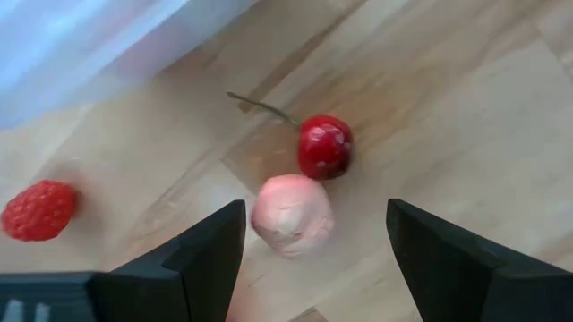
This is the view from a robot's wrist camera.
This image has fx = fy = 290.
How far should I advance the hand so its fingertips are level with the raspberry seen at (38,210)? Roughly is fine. 1 cm forward.
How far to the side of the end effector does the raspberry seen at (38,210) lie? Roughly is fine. My estimate is 12 cm left.
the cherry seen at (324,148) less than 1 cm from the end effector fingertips No.
